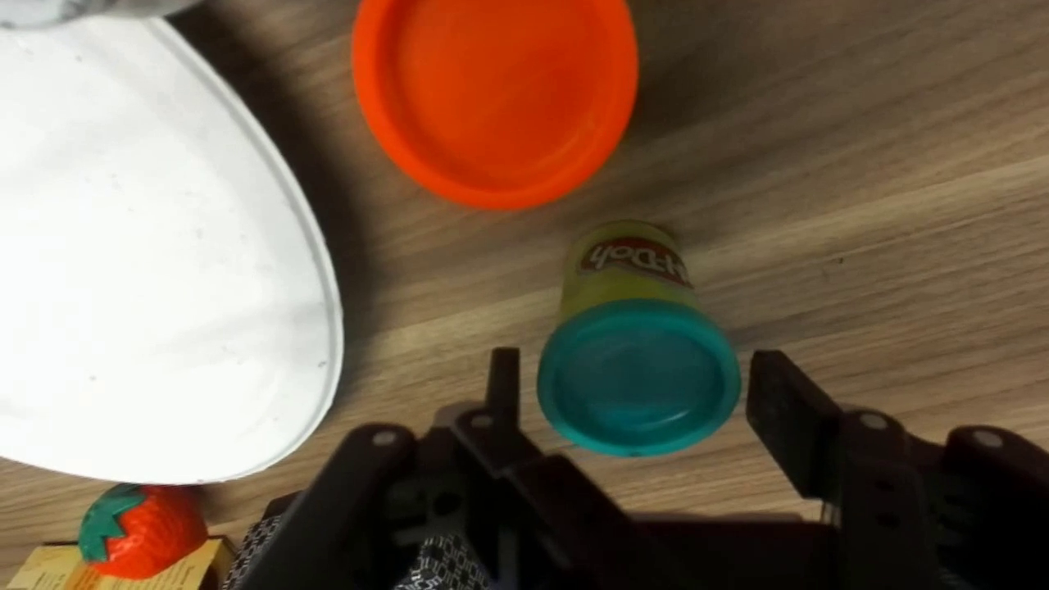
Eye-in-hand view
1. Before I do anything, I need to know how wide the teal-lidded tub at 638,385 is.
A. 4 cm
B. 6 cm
A
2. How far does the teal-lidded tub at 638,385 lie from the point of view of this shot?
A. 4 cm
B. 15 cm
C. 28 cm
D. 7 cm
B
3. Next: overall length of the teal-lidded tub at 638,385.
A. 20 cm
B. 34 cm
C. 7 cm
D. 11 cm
C
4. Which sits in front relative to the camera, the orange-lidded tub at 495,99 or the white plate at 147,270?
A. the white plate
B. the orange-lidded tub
B
